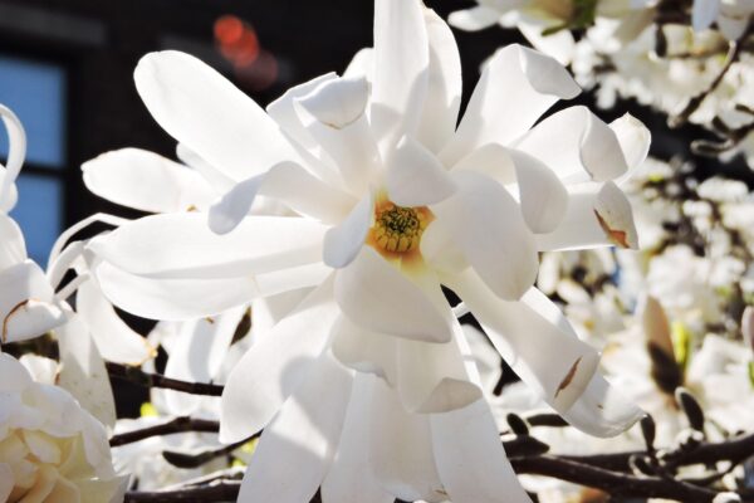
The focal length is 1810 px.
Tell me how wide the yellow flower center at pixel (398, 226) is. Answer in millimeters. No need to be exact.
About 11mm.
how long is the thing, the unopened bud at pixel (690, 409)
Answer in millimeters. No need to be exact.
Estimated 14mm.
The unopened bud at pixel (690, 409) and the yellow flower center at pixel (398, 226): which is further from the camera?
The more distant is the unopened bud.
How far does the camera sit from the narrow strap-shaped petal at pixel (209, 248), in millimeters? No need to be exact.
It's about 355mm away.
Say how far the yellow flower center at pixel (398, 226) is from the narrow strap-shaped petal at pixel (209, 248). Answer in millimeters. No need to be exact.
Approximately 44mm.
